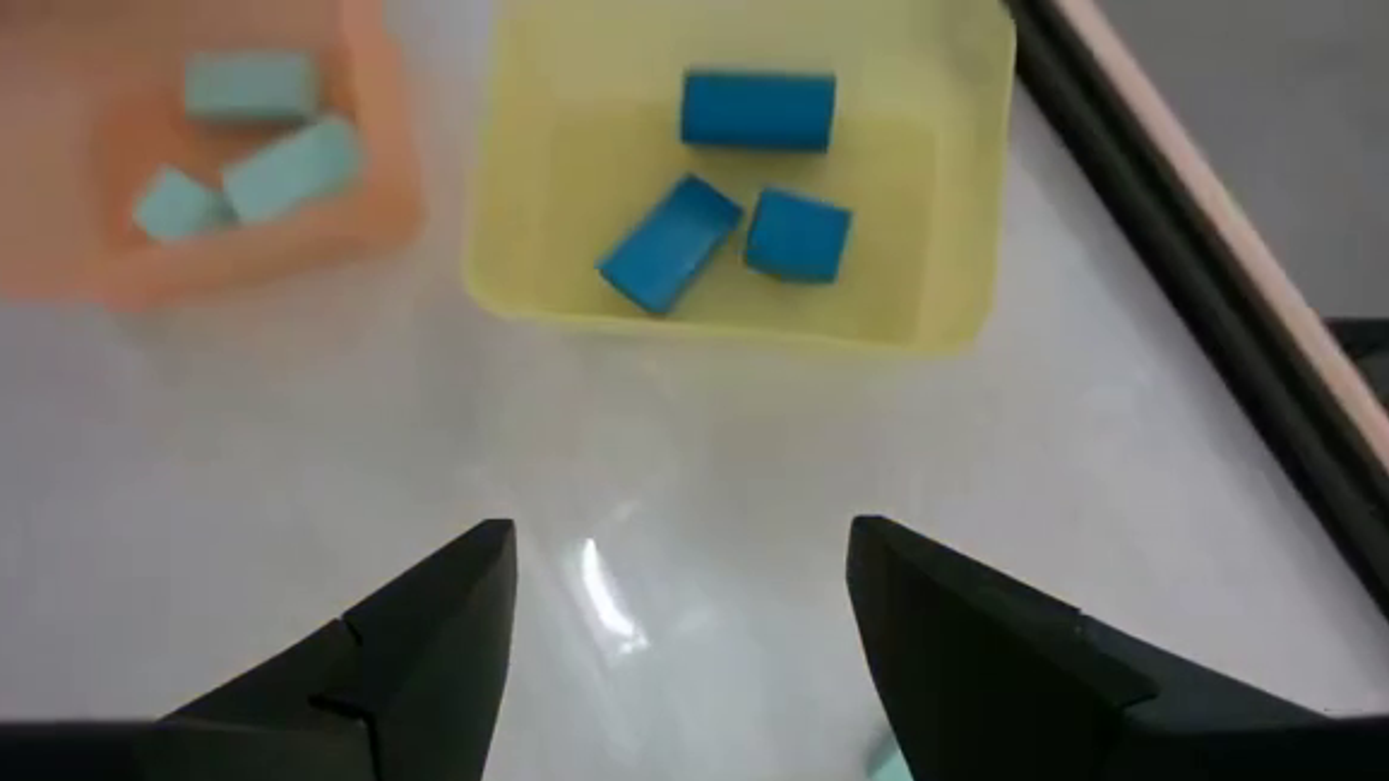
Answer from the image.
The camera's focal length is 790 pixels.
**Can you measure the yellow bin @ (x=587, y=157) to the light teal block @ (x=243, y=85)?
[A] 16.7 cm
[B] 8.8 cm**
A

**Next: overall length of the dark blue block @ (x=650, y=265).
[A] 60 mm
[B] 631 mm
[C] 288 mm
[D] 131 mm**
A

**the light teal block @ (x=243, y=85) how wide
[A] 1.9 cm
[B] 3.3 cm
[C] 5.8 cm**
B

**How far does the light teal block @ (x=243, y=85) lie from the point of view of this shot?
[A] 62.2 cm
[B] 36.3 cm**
B

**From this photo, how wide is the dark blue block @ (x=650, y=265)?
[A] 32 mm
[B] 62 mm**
A

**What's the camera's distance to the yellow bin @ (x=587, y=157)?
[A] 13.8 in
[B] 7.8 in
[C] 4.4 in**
A

